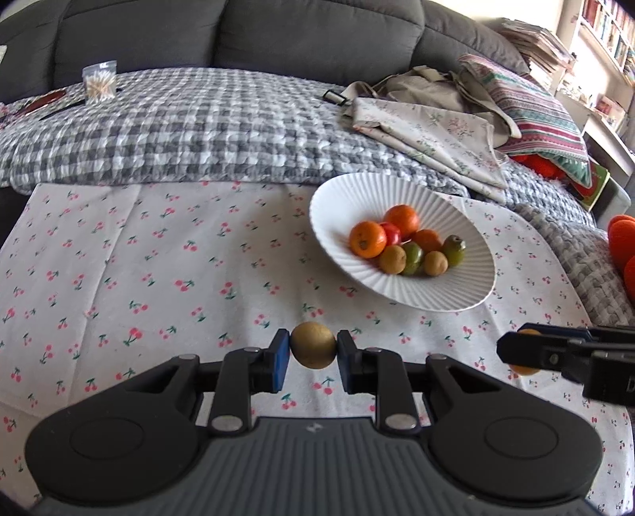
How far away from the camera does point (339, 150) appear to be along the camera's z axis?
1.287 ft

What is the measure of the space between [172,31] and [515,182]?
0.95 meters

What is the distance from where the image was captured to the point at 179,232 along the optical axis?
0.940 feet

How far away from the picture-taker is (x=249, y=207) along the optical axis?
33.0 centimetres

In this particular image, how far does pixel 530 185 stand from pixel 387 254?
0.50 meters

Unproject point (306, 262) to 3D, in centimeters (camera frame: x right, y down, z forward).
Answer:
(-0.7, -0.5, 28.8)

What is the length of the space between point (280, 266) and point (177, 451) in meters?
0.23

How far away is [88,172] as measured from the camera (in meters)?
0.30

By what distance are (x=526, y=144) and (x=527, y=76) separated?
0.39m

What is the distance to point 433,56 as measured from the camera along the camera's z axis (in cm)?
70.4

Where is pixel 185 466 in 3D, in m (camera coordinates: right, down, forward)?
(-0.025, 0.039, 0.044)

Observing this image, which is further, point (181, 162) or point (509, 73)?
point (509, 73)

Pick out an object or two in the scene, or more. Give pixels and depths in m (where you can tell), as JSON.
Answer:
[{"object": "small clear packet", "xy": [99, 81]}, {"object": "small brown round fruit", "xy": [312, 344], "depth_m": 0.135}, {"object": "cherry-print cloth", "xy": [159, 278], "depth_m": 0.245}, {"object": "striped cushion", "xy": [532, 107], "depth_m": 0.497}, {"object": "white ribbed bowl", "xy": [345, 254]}, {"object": "grey checked blanket", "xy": [199, 131], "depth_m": 0.343}]

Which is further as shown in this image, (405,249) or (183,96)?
(183,96)

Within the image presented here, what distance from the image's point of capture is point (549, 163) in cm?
56.5

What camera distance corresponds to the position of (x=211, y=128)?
34.9cm

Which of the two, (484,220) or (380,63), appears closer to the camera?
(484,220)

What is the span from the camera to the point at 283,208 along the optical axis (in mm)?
339
